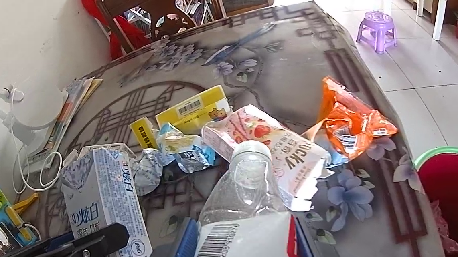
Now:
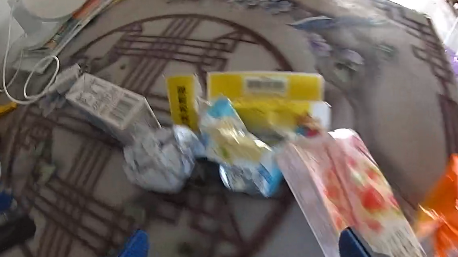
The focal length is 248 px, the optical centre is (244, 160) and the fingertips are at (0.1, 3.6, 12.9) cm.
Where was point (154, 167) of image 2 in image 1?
[138, 173]
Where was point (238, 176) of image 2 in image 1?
[186, 160]
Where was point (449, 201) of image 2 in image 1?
[330, 108]
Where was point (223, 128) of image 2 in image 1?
[167, 136]
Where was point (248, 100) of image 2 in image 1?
[181, 119]
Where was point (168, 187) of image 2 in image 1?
[150, 182]
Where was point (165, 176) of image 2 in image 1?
[146, 176]
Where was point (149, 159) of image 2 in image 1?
[134, 171]
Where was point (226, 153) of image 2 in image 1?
[172, 148]
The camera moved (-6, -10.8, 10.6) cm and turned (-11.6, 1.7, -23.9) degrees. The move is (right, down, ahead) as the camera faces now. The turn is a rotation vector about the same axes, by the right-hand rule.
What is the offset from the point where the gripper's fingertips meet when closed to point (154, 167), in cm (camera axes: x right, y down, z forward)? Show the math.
Match in image 1: (138, 173)
Lens distortion: small
With the camera's turn undone = (138, 173) rotated by (11.6, -1.7, 23.9) degrees = (141, 76)
Shift in y = 76 - 167 = -91 px
Pixels from centre = 76 - 160 = -84 px
Depth = (focal length × move down - pixels from centre × move ahead) / shift = (248 × (-10.8) - (-84) × 10.6) / (-91) = (-2678.4 - (-890.4)) / (-91) = -1788 / (-91) = 19.6 cm
Right of the camera ≈ -7.5 cm
Down from the camera ≈ 0.6 cm
From the fingertips = (right, down, depth) - fingertips = (-7.5, 0.6, 19.6) - (0.1, 3.6, 12.9) = (-7.6, -3.0, 6.7) cm
Between the fingers? no
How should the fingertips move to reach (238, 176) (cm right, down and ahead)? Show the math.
Match in image 1: (186, 160)
Lens distortion: small
With the camera's turn undone = (186, 160) rotated by (11.6, -1.7, 23.9) degrees = (192, 84)
Shift in y = 84 - 176 = -92 px
Pixels from centre = 84 - 160 = -76 px
Depth = (focal length × move down - pixels from centre × move ahead) / shift = (248 × (-10.8) - (-76) × 10.6) / (-92) = (-2678.4 - (-805.6)) / (-92) = -1872.8 / (-92) = 20.4 cm
Right of the camera = (x - centre x) × depth / focal length = (238 - 244) × 20.4 / 248 = -0.5 cm
Down from the camera = (y - centre y) × depth / focal length = (176 - 160) × 20.4 / 248 = 1.3 cm
From the fingertips = (right, down, depth) - fingertips = (-0.5, 1.3, 20.4) - (0.1, 3.6, 12.9) = (-0.6, -2.3, 7.5) cm
Between the fingers? no
